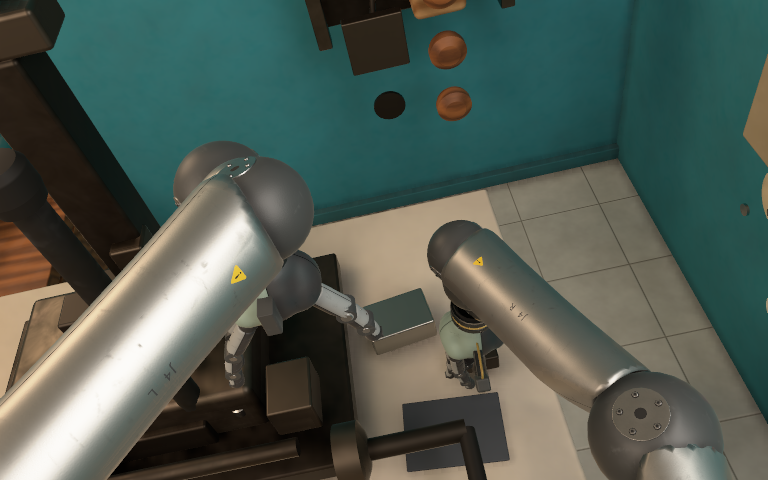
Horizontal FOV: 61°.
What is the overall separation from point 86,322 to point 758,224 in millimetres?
1720

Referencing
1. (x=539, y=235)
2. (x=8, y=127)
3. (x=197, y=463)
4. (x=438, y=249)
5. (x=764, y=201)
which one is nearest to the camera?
(x=438, y=249)

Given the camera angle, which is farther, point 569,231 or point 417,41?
point 569,231

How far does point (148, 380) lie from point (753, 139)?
1.397 m

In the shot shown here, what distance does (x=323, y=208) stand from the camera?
263.3 centimetres

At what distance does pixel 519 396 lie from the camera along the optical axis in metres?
1.203

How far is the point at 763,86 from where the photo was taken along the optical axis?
130.3 centimetres

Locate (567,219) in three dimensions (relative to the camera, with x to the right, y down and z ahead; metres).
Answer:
(0.688, -0.077, 2.454)

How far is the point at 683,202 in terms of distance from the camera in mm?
2086

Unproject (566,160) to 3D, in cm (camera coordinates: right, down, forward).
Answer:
(71.8, -31.3, 257.6)

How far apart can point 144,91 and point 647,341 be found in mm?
1807

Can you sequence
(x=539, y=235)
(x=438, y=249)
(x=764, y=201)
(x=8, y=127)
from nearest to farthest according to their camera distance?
1. (x=438, y=249)
2. (x=8, y=127)
3. (x=764, y=201)
4. (x=539, y=235)

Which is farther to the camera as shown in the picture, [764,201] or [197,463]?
[764,201]

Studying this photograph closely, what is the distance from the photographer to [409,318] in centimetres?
128.9

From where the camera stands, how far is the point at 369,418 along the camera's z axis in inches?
48.29

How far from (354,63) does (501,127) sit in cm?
85.3

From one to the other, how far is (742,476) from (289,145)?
1.748 metres

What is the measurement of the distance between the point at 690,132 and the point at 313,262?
1.679m

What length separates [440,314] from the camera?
4.423 feet

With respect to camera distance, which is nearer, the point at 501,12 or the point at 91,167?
the point at 91,167

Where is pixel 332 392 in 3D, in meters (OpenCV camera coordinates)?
(-0.096, 0.284, 1.219)

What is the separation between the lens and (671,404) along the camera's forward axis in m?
0.484

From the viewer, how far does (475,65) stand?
7.305ft
